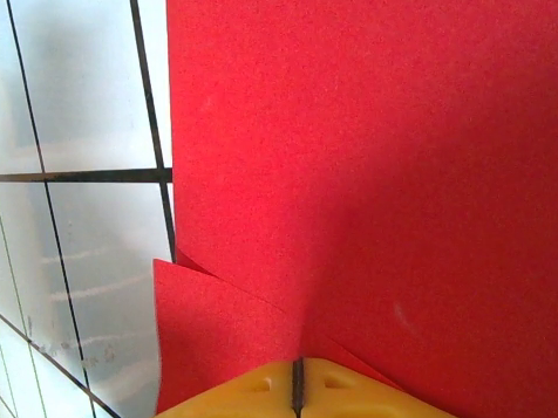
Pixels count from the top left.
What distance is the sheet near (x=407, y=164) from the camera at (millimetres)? 68 mm.
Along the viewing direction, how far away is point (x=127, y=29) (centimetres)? 12.1 cm.
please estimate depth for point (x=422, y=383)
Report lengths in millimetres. 73 mm.
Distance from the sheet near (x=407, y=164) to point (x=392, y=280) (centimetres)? 1.9 cm.
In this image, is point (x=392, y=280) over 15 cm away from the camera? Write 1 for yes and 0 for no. 0
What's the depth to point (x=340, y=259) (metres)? 0.082 m.
